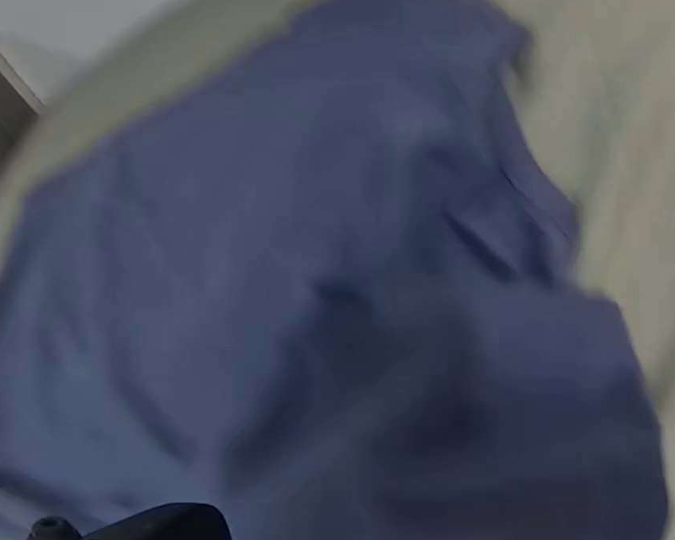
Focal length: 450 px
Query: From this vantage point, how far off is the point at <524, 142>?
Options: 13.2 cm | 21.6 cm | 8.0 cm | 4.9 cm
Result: 21.6 cm
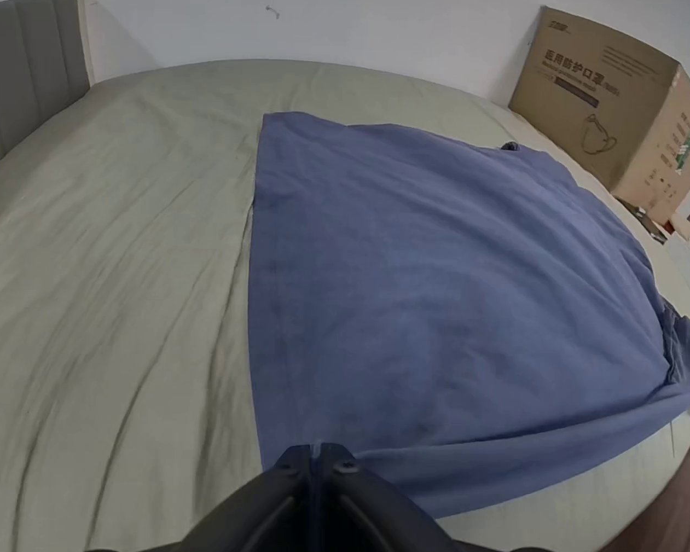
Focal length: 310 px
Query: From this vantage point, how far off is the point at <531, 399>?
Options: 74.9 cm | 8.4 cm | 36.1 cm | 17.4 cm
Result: 17.4 cm
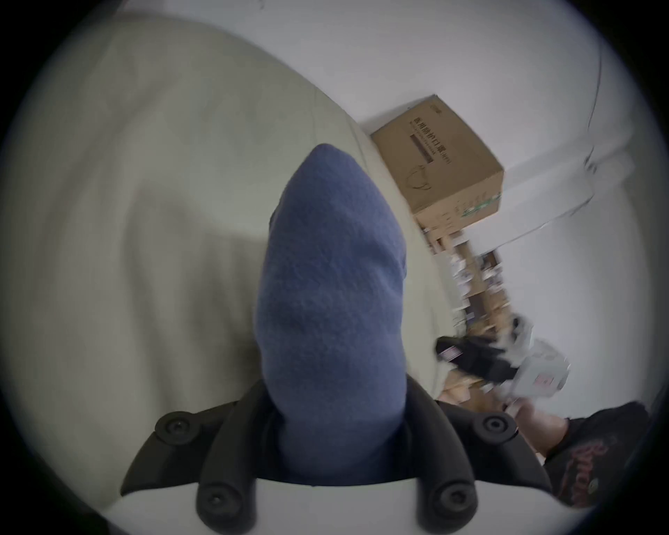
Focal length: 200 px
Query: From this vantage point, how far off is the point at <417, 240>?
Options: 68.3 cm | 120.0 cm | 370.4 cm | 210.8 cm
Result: 68.3 cm
